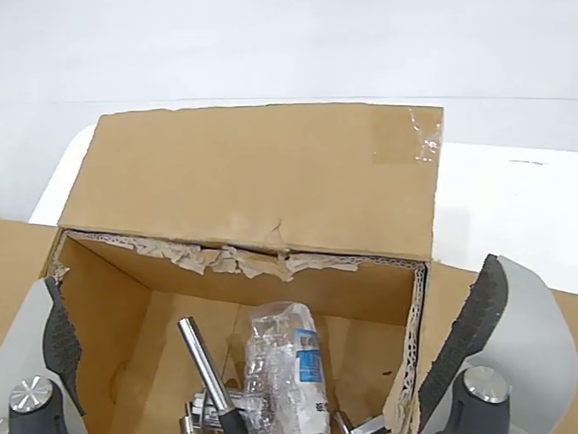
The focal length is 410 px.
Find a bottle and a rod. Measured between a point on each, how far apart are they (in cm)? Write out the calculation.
Bottle: at (285, 385), depth ~ 34.8 cm
Rod: at (212, 378), depth ~ 36.2 cm
Gap in the image plane ~ 6.4 cm
Depth gap = 36.2 - 34.8 = 1.4 cm
Total distance = sqrt(gap in the image plane**2 + depth gap**2) = sqrt(6.4**2 + 1.4**2) = 6.6 cm
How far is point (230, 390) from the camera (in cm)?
38.0
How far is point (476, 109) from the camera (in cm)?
118.2
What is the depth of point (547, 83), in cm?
114.6
